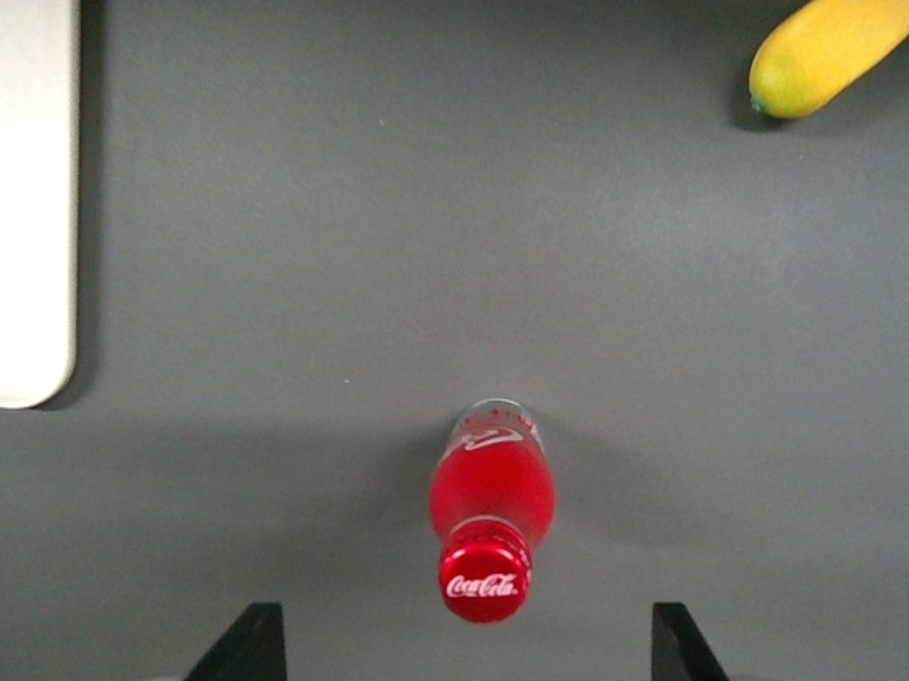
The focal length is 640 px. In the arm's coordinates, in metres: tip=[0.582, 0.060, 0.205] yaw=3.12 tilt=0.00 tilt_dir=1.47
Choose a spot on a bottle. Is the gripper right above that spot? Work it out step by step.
Bottle: pixel (490, 498)
Going straight down, the gripper lands at: (466, 577)
Offset right in the image: about 0.007 m
Offset up in the image: about 0.012 m
Image right, in the arm's axes = (cos(yaw), sin(yaw)) = (cos(3.12), sin(3.12)) = (-1.000, 0.022)
Image up, in the arm's axes = (-sin(yaw), cos(yaw)) = (-0.022, -1.000)
Move = offset right * image right + offset up * image up = 0.007 * (-1.000, 0.022) + 0.012 * (-0.022, -1.000) = (-0.007, -0.012) m
New position = tip + move = (0.582, 0.060) + (-0.007, -0.012) = (0.575, 0.048) m
Length of the move = sqrt((-0.007)^2 + (-0.012)^2) = 0.014 m
Lined up (within 0.02 m)? 0.014 < 0.02, so yes
